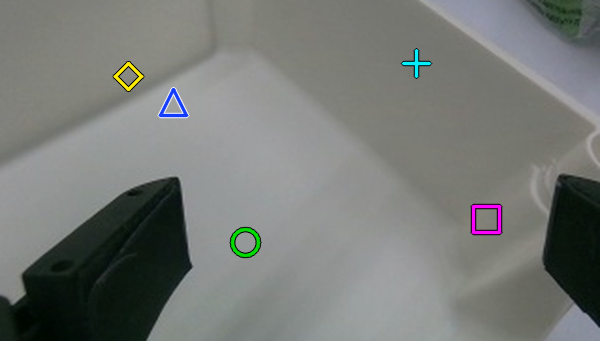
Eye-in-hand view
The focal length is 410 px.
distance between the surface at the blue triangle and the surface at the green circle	7.9 centimeters
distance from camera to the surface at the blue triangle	20.0 centimeters
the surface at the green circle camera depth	16.9 centimeters
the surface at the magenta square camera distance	15.6 centimeters
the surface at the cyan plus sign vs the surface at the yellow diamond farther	The surface at the yellow diamond
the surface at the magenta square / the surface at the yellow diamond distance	16.8 centimeters
